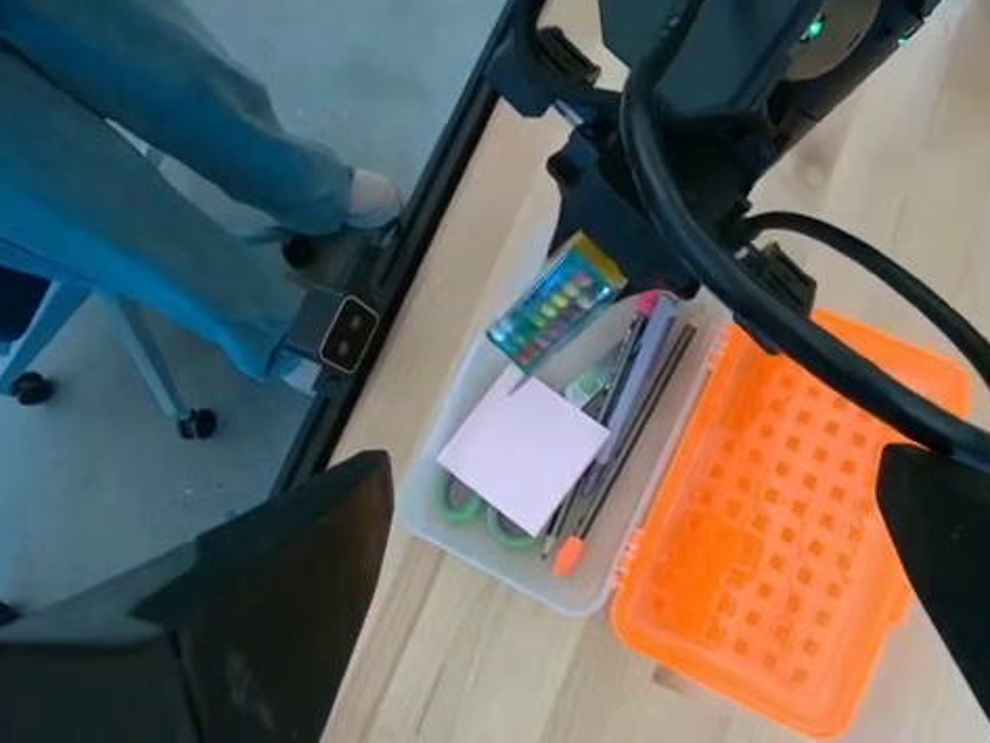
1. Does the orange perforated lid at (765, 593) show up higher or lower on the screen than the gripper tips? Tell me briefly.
The orange perforated lid at (765, 593) is lower in the photo.
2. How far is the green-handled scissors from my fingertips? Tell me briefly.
The green-handled scissors lie roughly 12.6in from the fingertips.
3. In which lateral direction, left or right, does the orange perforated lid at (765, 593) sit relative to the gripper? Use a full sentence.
With respect to the fingers, the orange perforated lid is located on the right.
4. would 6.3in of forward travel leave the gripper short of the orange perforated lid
Yes
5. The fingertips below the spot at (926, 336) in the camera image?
Yes.
